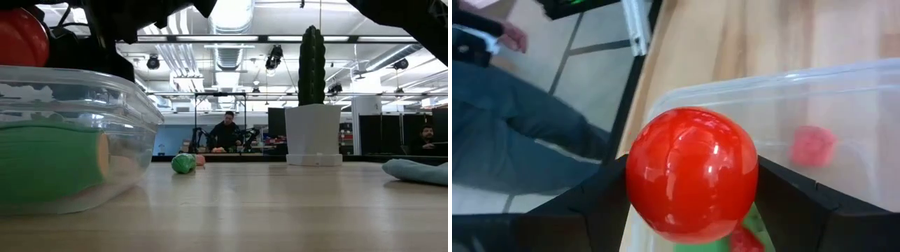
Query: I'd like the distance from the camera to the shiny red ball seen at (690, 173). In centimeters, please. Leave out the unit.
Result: 7.7
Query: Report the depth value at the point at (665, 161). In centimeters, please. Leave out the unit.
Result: 7.9
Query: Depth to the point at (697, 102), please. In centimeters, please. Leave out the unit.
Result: 21.4
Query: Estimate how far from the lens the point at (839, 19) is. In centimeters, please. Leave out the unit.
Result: 20.0
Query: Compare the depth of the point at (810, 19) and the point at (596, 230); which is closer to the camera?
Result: point at (596, 230)
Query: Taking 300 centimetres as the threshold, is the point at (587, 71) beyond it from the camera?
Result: no
